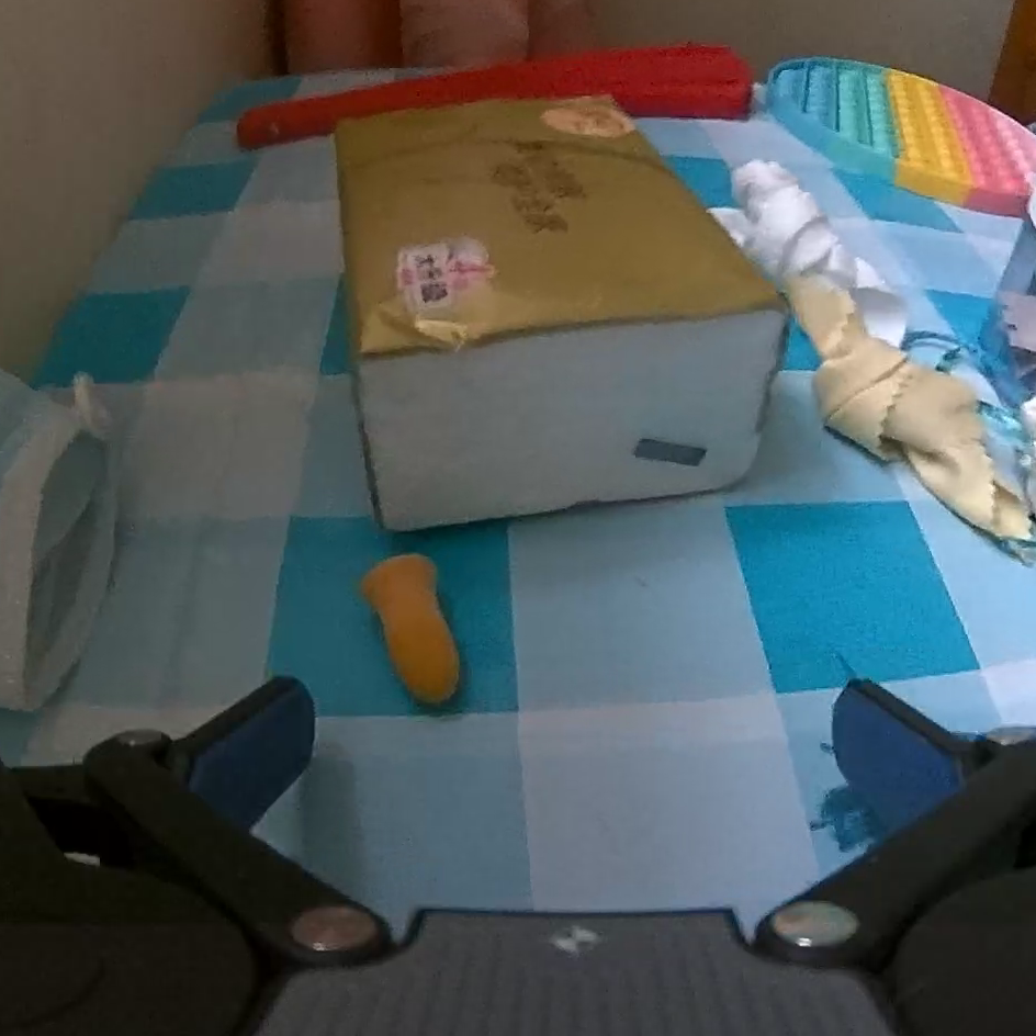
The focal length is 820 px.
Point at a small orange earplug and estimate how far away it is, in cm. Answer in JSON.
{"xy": [403, 586], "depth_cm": 16.6}
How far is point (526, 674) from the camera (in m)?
0.169
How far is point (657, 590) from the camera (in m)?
0.186
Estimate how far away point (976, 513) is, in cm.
20.1
